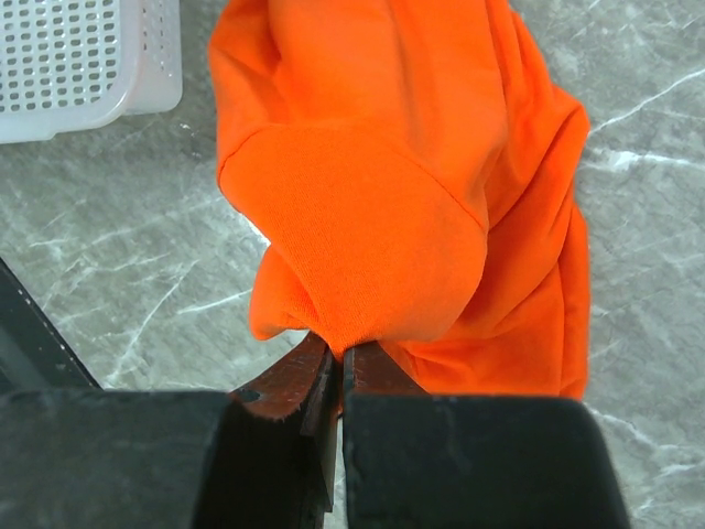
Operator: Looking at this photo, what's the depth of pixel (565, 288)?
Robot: 28.3 centimetres.
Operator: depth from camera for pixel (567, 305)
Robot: 28.3 centimetres.
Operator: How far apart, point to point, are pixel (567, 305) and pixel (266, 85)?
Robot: 22.7 centimetres.
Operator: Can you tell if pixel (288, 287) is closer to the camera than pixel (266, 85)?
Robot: Yes.
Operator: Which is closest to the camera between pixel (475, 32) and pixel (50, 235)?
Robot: Pixel (475, 32).
